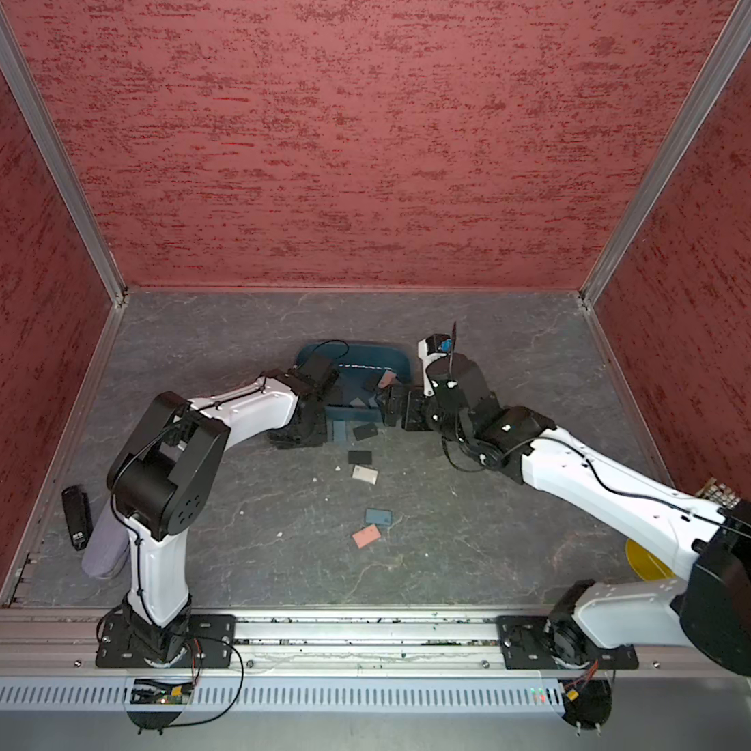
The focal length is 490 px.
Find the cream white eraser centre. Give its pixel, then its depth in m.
(363, 472), 0.927 m
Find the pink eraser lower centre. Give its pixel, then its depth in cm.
(370, 534), 85.4 cm
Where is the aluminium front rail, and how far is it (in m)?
(271, 645), 0.768 m
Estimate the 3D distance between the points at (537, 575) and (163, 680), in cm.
61.4
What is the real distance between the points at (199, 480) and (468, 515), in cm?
56.2
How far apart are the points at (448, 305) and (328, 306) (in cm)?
29.5
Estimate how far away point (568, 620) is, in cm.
65.3
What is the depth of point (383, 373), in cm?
106.8
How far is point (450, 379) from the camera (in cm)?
62.2
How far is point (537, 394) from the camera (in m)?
1.05
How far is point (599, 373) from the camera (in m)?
1.09
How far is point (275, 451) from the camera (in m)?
0.96
